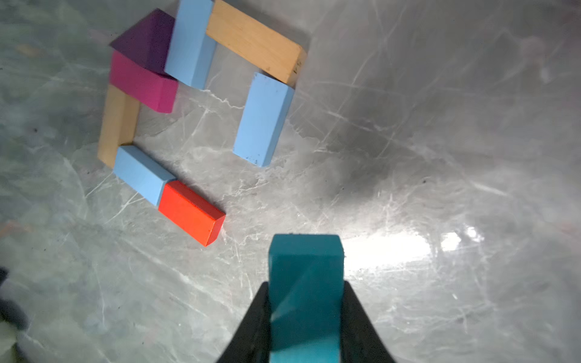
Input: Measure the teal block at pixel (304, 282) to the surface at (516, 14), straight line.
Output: Approximately 17.5 centimetres
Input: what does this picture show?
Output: a gripper holding a teal block above a grey marbled surface, with several other colored blocks laid out nearby.
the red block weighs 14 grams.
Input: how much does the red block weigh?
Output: the red block weighs 14 grams.
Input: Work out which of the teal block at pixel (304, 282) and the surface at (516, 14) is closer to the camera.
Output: The teal block at pixel (304, 282)
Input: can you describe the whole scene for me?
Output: a dark gripper at the bottom of the view holds a teal block over a shiny grey marble-look surface. to the upper left, purple, magenta, blue, orange-tan and red blocks are arranged in a partial ring. the right side of the surface is mostly bare, with a bright light reflection on it.
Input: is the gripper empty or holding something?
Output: holding something
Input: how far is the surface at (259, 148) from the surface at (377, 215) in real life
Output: Approximately 10.0 centimetres
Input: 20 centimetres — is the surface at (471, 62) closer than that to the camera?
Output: Yes
